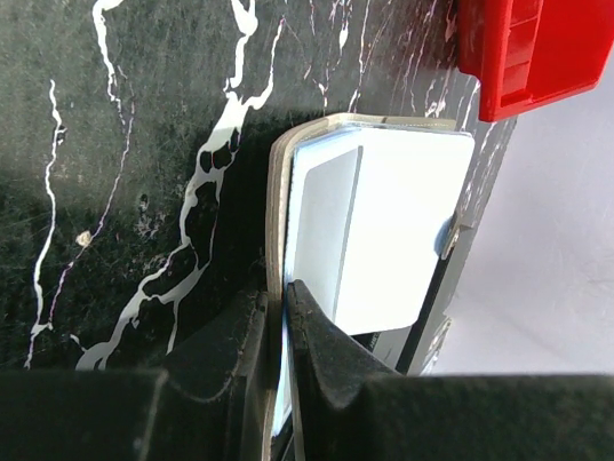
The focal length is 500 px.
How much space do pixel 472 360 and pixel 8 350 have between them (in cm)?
85.8

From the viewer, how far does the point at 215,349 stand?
0.087 m

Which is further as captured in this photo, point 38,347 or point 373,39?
point 373,39

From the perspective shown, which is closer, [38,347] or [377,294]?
[38,347]

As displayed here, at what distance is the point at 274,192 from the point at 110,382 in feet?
0.332

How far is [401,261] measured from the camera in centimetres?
22.6

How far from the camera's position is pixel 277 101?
145 millimetres

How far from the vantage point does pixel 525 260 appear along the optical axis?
0.790 metres

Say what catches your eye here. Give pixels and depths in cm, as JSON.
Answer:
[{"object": "card holder", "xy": [380, 224], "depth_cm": 20.7}]

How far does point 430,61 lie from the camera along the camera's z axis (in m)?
0.263

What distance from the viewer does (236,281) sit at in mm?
161

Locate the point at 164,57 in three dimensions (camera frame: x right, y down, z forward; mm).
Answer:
(-30, -36, 100)

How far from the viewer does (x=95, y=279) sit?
10.5 centimetres

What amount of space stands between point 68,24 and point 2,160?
0.082 ft

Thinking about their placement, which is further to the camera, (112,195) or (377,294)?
(377,294)

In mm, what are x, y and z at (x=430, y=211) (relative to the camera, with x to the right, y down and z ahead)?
(54, -9, 221)

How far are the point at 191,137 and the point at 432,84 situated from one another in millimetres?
201

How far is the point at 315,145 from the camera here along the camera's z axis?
0.478 ft
